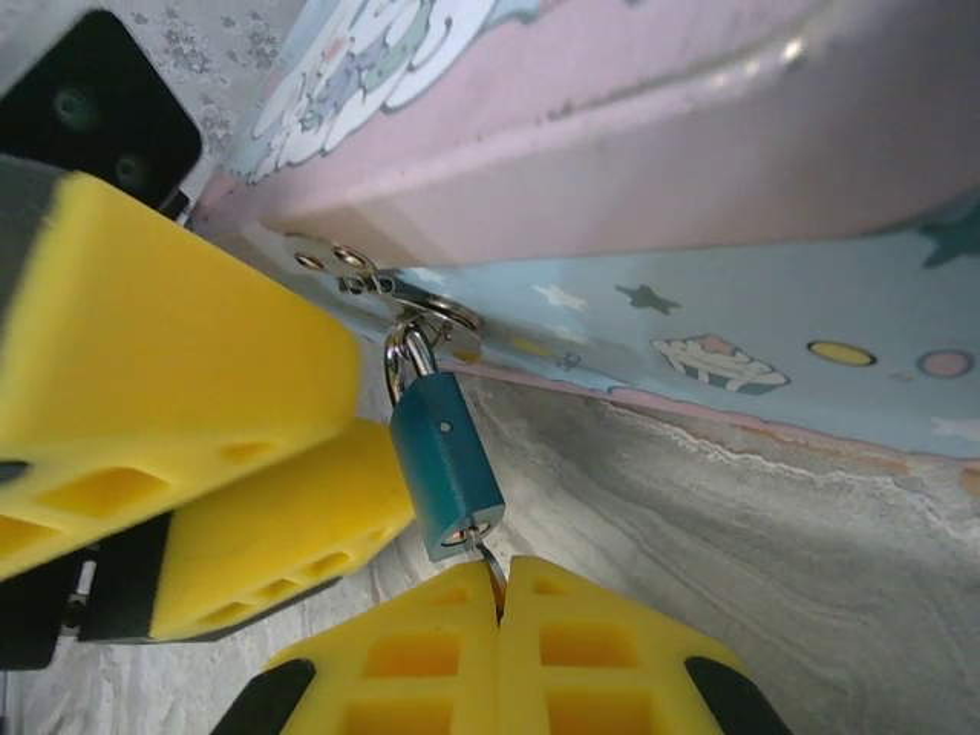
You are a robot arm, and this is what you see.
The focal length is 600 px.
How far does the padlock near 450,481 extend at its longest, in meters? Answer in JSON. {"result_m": 0.037}
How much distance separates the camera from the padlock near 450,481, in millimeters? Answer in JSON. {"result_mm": 91}
